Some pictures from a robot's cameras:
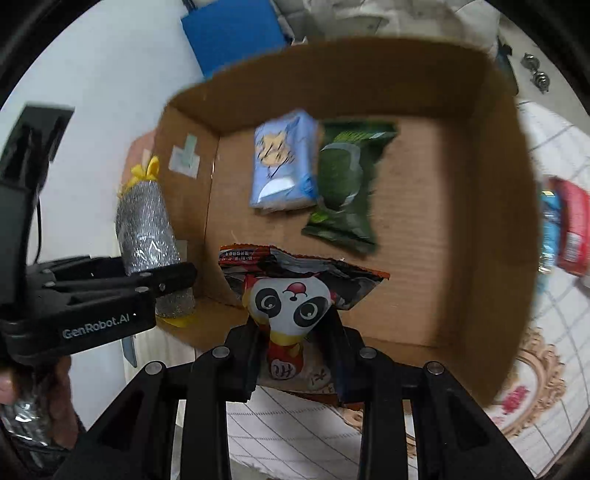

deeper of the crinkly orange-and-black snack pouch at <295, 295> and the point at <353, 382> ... crinkly orange-and-black snack pouch at <295, 295>
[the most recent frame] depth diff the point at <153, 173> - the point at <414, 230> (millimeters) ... -28
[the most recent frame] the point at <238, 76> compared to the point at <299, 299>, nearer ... point at <299, 299>
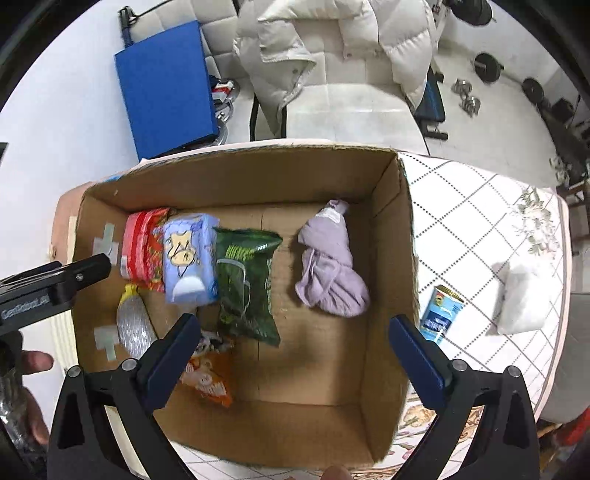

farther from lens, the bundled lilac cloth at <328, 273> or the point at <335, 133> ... point at <335, 133>
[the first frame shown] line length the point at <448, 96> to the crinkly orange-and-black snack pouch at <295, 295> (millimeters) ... 217
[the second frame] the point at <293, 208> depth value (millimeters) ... 250
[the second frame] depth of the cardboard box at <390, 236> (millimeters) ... 172
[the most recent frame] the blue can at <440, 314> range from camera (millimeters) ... 214
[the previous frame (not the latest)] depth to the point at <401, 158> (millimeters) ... 189
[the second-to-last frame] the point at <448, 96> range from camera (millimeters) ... 135
